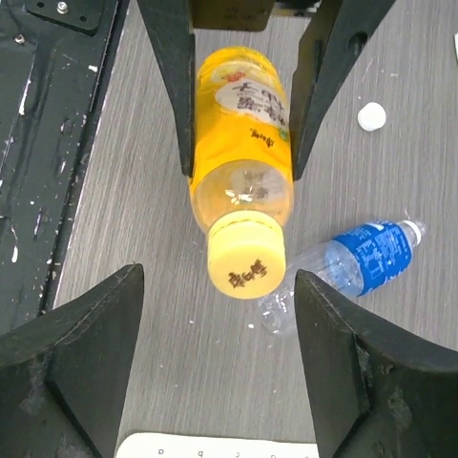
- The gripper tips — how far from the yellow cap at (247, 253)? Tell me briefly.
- Close to 0.014 m.
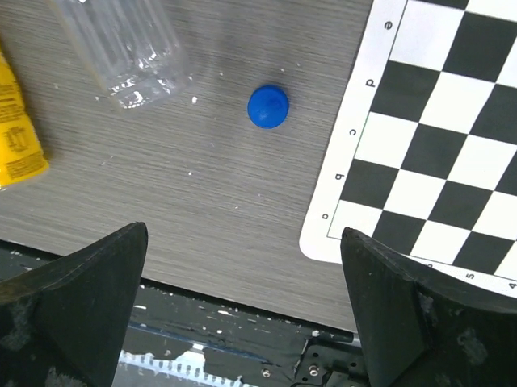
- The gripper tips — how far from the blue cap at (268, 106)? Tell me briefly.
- Close to 0.130 m.
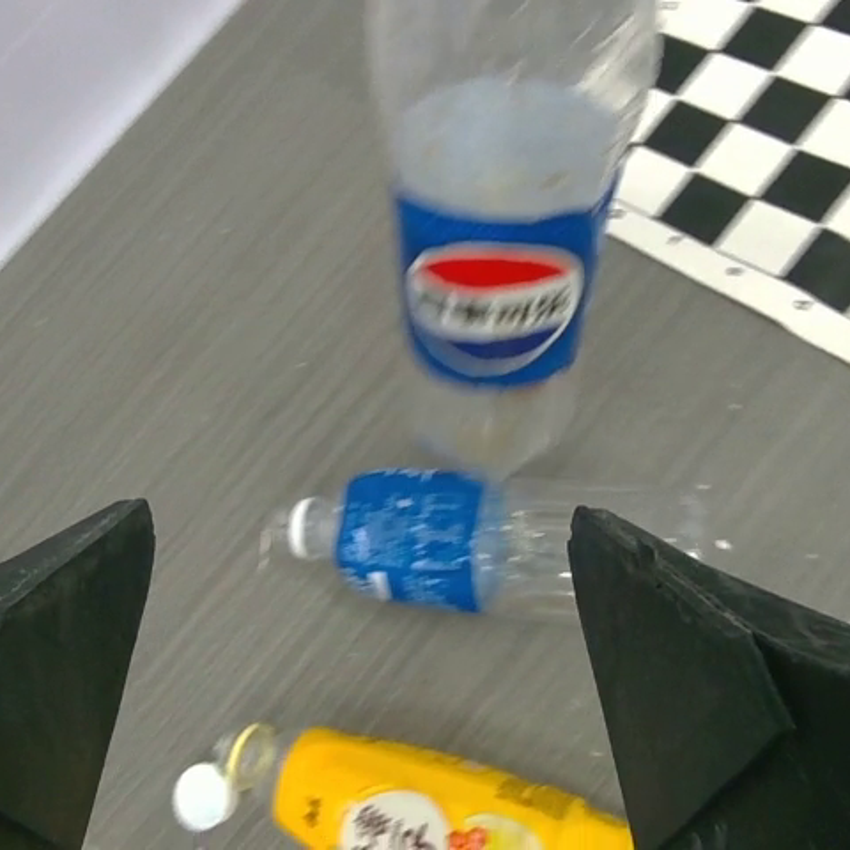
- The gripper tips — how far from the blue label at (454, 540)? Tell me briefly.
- Close to 0.201 m.
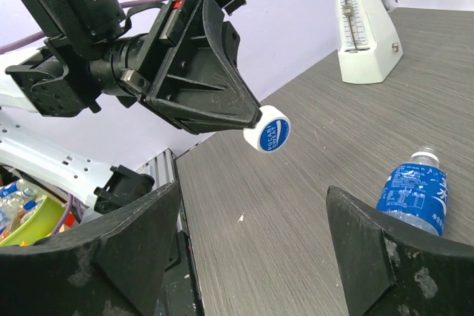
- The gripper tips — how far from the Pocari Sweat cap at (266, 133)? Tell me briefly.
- Close to 0.052 m.
